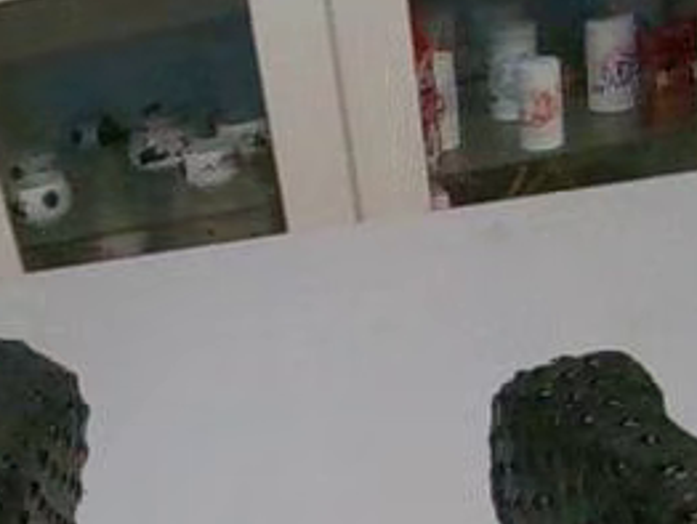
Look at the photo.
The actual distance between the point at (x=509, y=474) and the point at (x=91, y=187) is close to 89 cm.
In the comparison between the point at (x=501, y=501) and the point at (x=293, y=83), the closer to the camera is the point at (x=501, y=501).
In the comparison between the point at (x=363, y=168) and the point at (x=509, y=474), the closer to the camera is the point at (x=509, y=474).
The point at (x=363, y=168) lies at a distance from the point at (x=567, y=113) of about 20 cm.
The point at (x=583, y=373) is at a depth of 10 cm.
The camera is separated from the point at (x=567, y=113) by 100 cm.
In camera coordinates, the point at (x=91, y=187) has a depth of 96 cm.
